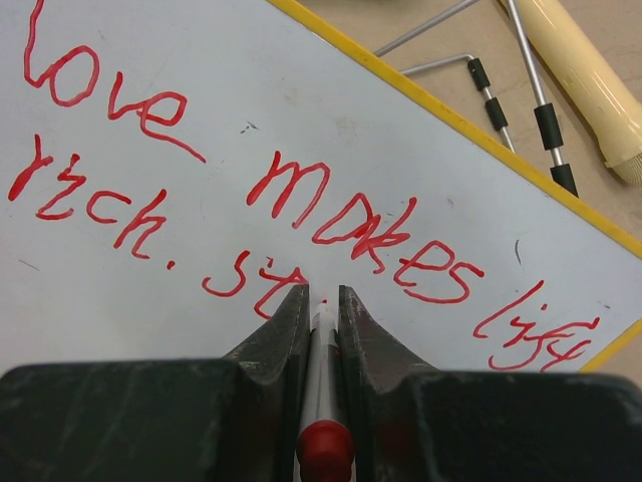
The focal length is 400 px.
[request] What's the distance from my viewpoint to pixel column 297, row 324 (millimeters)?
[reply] Estimated at 105 mm.
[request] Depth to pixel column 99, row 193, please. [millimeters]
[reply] It's about 182 mm away.
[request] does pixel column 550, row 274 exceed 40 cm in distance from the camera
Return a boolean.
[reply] false
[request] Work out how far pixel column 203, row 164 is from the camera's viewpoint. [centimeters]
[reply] Somewhere near 17.5 cm.
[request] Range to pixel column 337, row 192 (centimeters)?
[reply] 17.8 cm from the camera.
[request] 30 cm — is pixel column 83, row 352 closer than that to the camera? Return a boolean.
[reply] true
